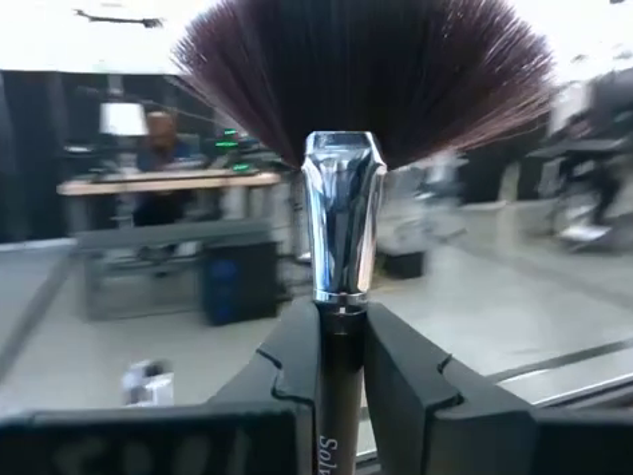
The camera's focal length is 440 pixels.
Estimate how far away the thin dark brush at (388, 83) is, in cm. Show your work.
Actual size ~ 7.8 cm
Edge pixels: (190, 83), (546, 83)
Size in the image = 546 - 190 = 356 px
Depth = focal length * actual size / size in the image = 440 * 7.8 / 356 = 9.6 cm
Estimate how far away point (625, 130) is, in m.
3.687
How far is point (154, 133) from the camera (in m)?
2.956
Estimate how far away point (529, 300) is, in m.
2.831
